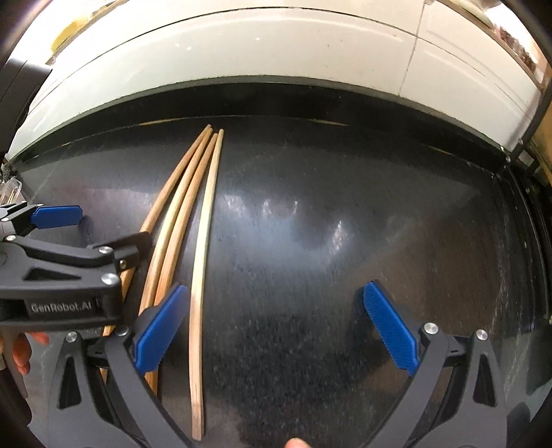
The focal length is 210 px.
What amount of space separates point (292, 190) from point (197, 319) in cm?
11.8

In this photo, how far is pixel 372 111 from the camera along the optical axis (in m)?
0.186

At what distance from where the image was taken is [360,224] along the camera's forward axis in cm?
15.5

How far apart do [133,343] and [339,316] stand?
0.117 meters

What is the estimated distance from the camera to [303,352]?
0.115 metres

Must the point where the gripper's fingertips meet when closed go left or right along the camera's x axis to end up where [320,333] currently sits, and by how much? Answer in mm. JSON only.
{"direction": "right", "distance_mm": 26}

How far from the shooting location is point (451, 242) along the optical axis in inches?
5.78

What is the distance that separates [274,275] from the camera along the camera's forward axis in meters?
0.138

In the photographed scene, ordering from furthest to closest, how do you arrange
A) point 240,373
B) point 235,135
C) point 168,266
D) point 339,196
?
point 235,135
point 339,196
point 168,266
point 240,373

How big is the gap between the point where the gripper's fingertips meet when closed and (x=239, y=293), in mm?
27

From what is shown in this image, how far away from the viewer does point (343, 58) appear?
0.507 feet

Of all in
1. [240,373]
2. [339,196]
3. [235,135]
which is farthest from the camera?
[235,135]

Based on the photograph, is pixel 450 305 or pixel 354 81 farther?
pixel 354 81

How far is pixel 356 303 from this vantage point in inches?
5.05

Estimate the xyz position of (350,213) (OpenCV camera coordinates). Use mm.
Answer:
(57, -11, 159)

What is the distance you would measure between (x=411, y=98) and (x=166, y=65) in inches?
11.20

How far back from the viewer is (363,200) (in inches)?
6.46

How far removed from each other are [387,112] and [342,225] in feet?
0.475

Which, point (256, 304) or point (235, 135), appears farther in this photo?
point (235, 135)

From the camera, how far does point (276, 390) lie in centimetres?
10.3

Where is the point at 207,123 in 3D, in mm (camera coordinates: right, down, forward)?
(-81, -120, 212)

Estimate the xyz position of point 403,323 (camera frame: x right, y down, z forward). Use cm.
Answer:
(5.3, 4.1, 7.2)

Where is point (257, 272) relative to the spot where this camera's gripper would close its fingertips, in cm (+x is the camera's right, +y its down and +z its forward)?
(-1.5, -0.7, 0.9)

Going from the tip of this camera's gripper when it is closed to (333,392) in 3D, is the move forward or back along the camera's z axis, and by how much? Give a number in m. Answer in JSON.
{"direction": "back", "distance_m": 0.028}

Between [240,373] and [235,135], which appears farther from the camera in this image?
[235,135]

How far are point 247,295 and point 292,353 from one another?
0.048m

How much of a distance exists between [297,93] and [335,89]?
0.127ft
